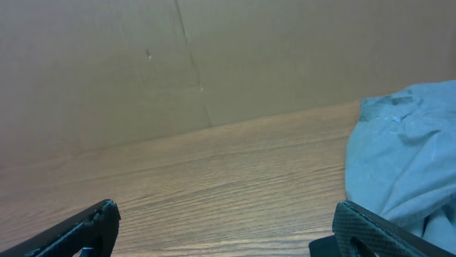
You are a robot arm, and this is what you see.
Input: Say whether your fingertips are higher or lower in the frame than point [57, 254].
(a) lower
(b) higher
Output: (b) higher
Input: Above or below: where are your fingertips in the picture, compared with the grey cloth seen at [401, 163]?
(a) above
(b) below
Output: (b) below
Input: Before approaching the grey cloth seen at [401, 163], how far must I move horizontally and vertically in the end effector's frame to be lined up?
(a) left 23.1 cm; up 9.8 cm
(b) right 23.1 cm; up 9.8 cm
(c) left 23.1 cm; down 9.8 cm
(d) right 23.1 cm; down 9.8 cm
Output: (d) right 23.1 cm; down 9.8 cm
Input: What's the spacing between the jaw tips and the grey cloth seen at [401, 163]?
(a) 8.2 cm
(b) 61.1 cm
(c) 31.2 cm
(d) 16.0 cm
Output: (c) 31.2 cm
